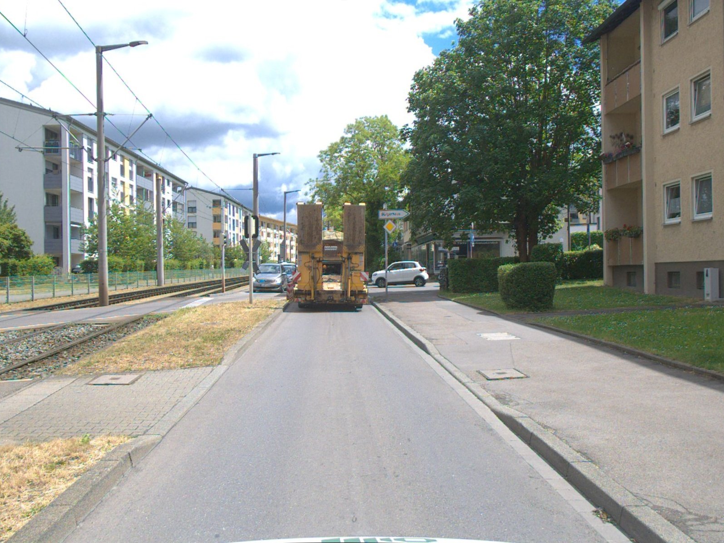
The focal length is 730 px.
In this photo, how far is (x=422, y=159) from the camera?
33.9 metres

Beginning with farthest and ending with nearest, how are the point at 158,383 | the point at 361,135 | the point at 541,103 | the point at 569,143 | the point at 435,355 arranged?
the point at 361,135, the point at 569,143, the point at 541,103, the point at 435,355, the point at 158,383

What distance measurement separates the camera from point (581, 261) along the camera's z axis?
3849cm

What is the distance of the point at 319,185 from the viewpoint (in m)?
60.2

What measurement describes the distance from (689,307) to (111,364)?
12919 millimetres

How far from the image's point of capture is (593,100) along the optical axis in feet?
96.3

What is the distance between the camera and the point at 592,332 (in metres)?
13.5

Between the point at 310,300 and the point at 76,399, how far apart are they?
53.6ft

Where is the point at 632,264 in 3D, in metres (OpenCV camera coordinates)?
(9.71, -0.25, 26.57)

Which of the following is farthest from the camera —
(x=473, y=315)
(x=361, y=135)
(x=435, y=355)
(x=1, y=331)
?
(x=361, y=135)

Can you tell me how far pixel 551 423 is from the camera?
22.5 ft

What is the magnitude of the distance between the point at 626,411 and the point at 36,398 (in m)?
6.31

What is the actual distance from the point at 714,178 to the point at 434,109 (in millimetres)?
13050

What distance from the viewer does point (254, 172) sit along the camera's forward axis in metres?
56.4

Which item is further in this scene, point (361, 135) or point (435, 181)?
point (361, 135)

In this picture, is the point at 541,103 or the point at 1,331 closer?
the point at 1,331

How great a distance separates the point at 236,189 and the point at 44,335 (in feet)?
135

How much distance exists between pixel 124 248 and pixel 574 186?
3711 centimetres

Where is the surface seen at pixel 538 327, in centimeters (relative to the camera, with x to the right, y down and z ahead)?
(374, 113, 1559)

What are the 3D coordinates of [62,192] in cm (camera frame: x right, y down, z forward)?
(-2635, -661, 6355)

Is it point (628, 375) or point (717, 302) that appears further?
point (717, 302)

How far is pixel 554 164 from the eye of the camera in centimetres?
3299

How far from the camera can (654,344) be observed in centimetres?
1107
